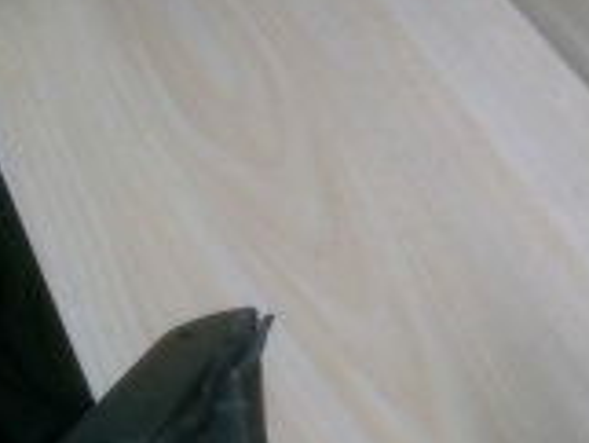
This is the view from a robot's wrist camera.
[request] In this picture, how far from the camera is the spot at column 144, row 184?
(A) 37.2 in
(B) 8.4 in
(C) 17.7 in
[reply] (B)
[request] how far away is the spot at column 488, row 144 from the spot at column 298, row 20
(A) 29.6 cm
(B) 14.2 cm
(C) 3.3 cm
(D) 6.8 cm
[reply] (D)
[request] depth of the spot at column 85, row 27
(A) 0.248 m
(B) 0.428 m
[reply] (A)
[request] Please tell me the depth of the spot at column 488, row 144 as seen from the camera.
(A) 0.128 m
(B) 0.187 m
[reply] (B)
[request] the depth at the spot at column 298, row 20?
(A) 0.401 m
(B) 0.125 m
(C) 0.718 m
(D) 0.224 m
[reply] (D)
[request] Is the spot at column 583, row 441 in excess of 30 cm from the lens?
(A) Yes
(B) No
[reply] (B)
